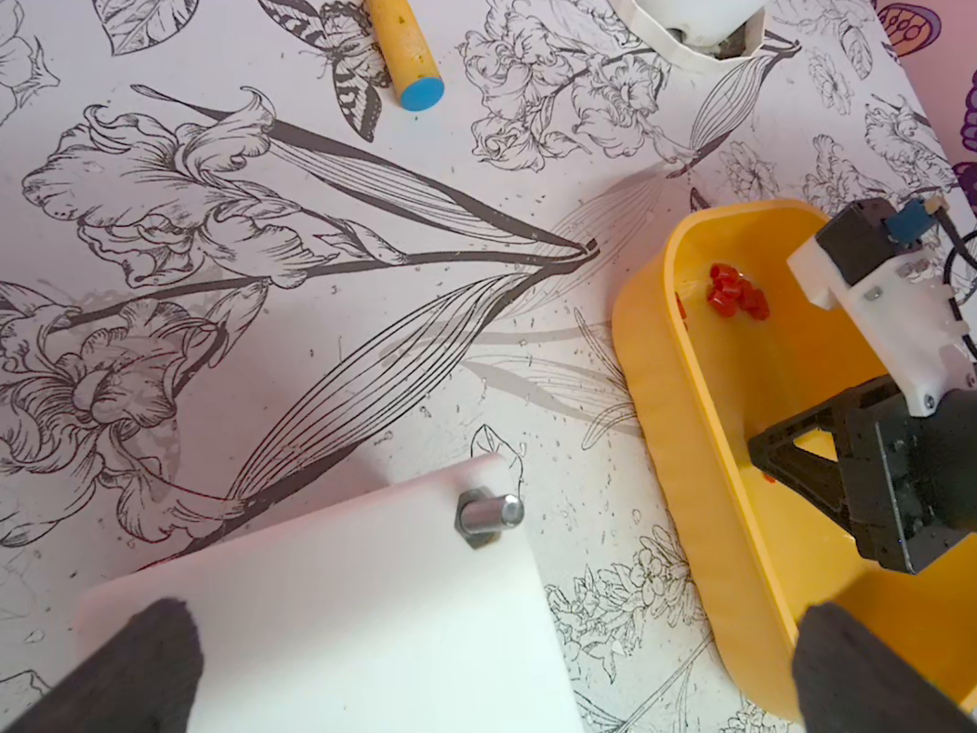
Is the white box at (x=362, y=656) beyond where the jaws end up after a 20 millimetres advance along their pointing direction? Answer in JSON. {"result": true}
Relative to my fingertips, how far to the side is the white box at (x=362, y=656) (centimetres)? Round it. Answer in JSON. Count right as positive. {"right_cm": -3}
